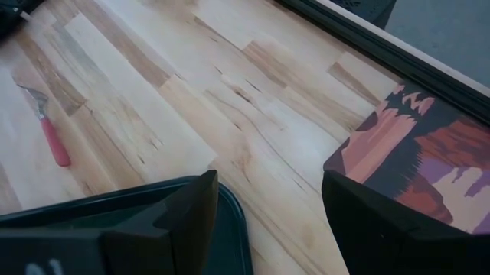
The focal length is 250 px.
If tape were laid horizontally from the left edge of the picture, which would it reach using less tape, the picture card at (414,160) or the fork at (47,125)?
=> the fork
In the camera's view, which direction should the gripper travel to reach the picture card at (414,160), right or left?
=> right
